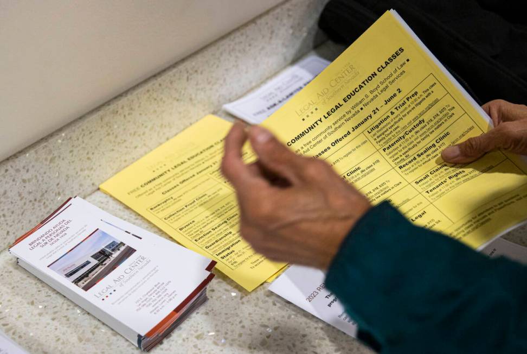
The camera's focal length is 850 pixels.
<question>The yellow flyer at (193,200) — depth? Don't use digits.</question>
<answer>forty-one inches</answer>
<question>Need the camera-distance difference: the white paper sheet at (276,90) minus point (223,286). Don't use digits.</question>
<answer>twelve inches</answer>
<question>I want to know how far point (206,146) is from the camera. Don't use digits.</question>
<answer>forty-four inches</answer>
